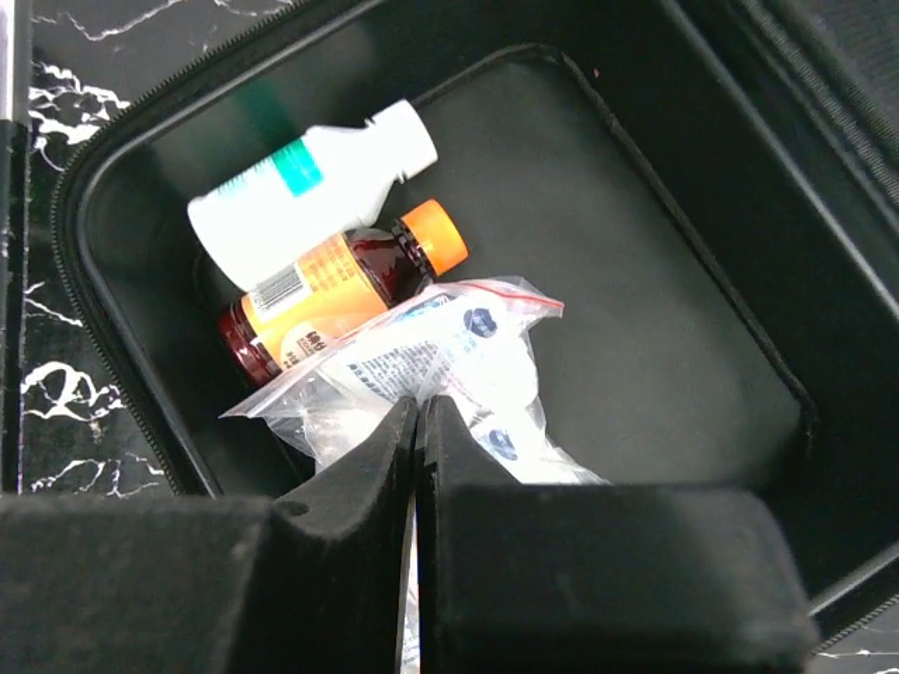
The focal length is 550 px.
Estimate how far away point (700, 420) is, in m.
0.243
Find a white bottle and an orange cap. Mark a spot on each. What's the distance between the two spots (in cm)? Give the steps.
White bottle: pixel (326, 183), depth ≈ 21.4 cm
Orange cap: pixel (429, 223), depth ≈ 21.9 cm
Gap in the image plane ≈ 4.2 cm
Depth gap = 21.9 - 21.4 = 0.5 cm
Distance = √(gap in the image plane² + depth gap²) = √(4.2² + 0.5²) = 4.2 cm
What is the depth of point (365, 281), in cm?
21.0
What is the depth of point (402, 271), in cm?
21.8
